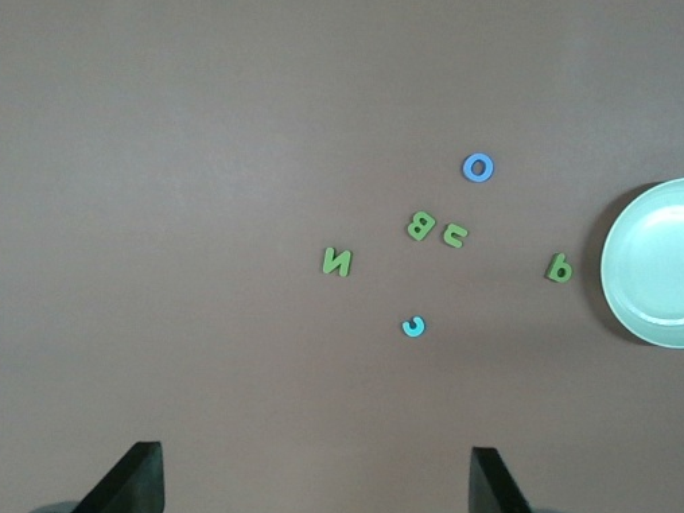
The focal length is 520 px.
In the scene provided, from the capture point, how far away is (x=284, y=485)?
66.1 centimetres

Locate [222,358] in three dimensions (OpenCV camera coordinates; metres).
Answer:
(-0.149, 0.128, 0.650)

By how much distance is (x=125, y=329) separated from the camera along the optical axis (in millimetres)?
652

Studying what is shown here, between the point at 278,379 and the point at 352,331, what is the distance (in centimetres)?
11.1

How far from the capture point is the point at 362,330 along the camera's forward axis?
0.64 m

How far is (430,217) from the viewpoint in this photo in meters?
0.62

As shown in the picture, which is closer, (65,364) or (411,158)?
(411,158)

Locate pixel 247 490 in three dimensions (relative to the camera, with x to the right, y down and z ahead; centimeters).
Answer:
(-12.3, 30.3, 66.4)

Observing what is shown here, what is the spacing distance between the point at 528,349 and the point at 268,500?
1.255ft

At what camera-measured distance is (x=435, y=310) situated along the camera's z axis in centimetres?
63.3

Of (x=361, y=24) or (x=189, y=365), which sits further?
(x=189, y=365)

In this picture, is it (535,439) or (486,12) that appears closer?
(486,12)

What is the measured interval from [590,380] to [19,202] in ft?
2.41

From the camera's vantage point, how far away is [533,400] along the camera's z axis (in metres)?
0.64

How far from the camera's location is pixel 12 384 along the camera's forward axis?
2.184ft

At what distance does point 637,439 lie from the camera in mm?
636

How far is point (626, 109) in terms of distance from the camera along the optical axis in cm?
60.1

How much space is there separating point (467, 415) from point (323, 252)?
27.1 centimetres

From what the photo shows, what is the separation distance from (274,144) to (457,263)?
0.26m

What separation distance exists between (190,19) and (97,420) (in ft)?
1.67

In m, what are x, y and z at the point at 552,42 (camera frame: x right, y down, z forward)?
(0.242, -0.245, 0.599)
